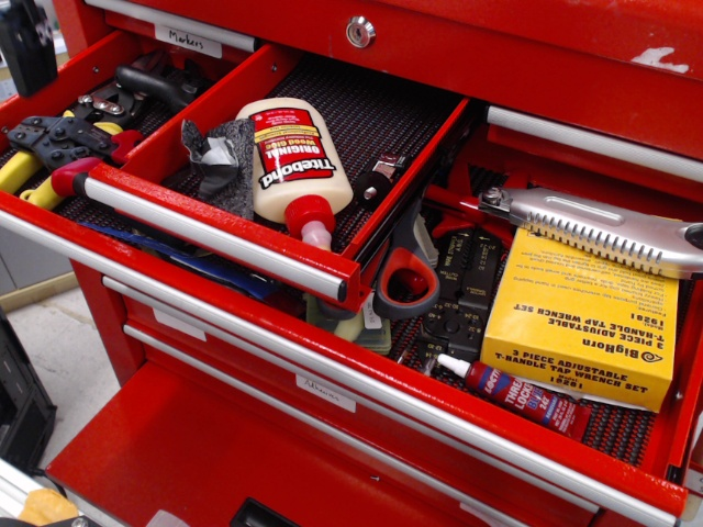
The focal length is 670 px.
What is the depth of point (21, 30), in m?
0.364
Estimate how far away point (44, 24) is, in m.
0.366
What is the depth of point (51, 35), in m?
0.372
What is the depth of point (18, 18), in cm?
36.0
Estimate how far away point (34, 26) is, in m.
0.361
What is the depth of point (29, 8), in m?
0.357
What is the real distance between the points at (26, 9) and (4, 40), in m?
0.022
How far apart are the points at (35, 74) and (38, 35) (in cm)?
3.4
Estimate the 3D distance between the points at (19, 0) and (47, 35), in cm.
2.4
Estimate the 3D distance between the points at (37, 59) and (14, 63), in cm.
1.9
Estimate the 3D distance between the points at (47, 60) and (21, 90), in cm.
2.4
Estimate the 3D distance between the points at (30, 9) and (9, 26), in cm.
1.5
